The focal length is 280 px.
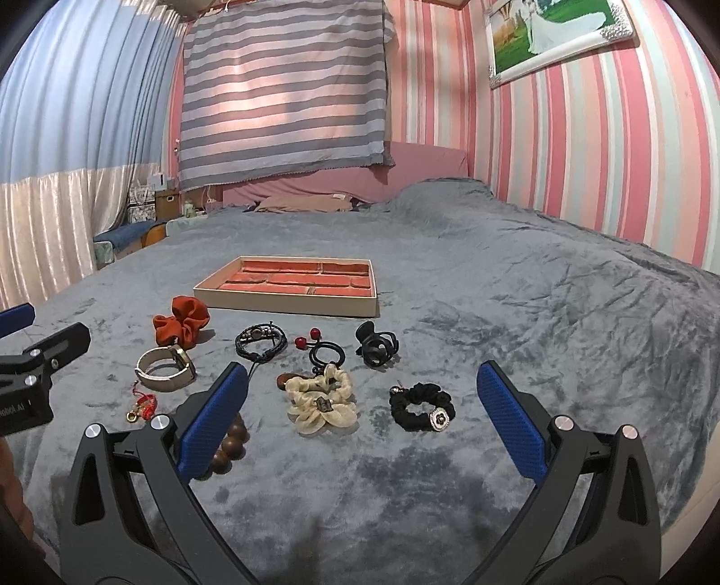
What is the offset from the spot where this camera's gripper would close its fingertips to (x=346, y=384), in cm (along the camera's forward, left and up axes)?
(13.7, 1.4, -6.1)

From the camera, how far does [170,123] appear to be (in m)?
1.78

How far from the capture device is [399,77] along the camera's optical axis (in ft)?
5.98

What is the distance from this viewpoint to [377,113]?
175.5cm

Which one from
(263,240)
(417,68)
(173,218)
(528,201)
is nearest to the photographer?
(263,240)

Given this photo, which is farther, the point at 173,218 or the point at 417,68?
the point at 173,218

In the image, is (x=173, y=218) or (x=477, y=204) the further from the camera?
(x=173, y=218)

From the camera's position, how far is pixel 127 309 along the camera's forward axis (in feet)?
1.35

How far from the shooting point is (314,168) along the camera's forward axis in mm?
1956

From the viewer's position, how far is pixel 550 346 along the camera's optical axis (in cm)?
34.5

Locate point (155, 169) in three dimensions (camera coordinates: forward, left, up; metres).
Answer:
(1.912, 1.908, 1.089)

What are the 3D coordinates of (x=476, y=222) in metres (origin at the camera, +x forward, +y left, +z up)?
(0.872, -0.397, 0.218)

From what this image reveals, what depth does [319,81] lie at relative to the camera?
5.556 ft

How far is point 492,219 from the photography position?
834 mm

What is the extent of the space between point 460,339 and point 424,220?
3.130 feet

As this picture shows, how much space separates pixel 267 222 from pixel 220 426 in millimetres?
1403

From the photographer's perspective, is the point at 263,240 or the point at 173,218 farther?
the point at 173,218

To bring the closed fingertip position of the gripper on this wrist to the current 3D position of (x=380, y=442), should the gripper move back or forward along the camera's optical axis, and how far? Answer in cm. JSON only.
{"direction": "forward", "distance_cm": 9.8}

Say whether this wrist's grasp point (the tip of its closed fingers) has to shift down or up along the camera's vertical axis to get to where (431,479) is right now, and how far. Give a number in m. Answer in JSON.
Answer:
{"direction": "down", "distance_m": 0.120}

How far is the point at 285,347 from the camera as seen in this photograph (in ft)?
1.18

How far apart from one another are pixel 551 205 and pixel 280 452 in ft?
4.99

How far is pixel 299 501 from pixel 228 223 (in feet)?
4.55

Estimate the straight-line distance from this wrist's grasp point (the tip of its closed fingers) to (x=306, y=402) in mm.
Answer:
140

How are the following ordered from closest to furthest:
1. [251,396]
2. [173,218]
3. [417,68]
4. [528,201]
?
[251,396], [528,201], [417,68], [173,218]

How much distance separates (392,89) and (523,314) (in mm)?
2205

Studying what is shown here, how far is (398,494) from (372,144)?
207.0cm

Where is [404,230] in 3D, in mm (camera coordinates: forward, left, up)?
(1238, -203, 255)
